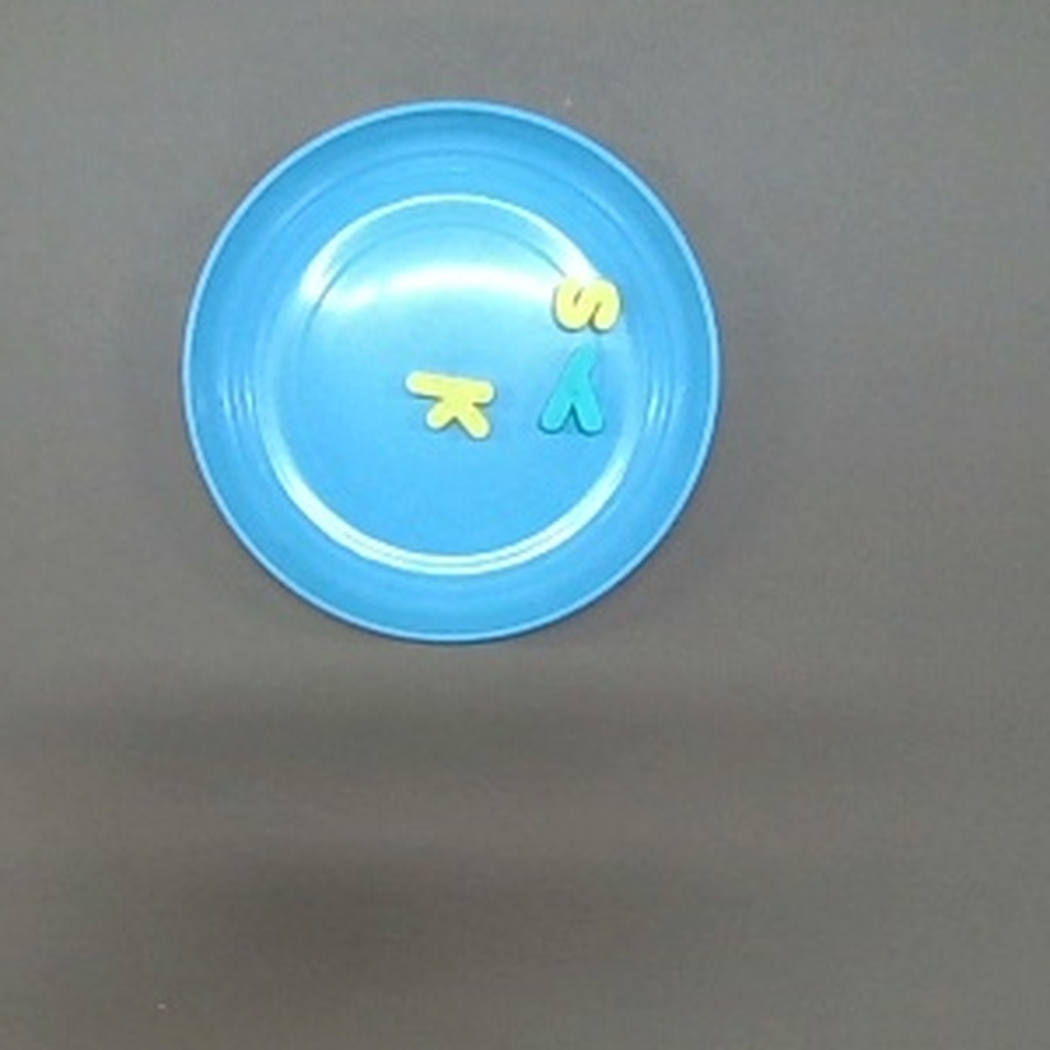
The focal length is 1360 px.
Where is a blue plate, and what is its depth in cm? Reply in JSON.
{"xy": [453, 348], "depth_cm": 51.5}
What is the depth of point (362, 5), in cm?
50.7
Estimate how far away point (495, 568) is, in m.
0.521
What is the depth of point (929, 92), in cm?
50.5
